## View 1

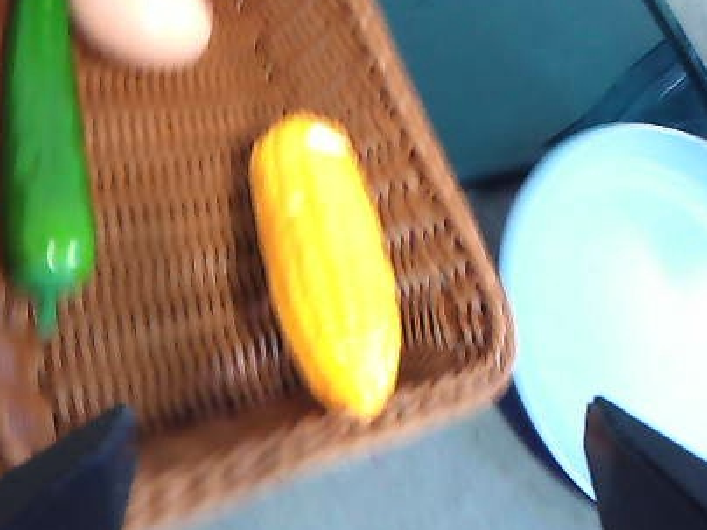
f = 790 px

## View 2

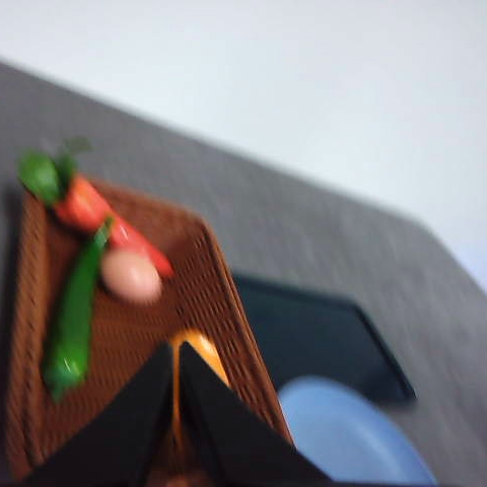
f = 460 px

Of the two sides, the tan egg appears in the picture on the left.
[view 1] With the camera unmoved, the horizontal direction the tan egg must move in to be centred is right.
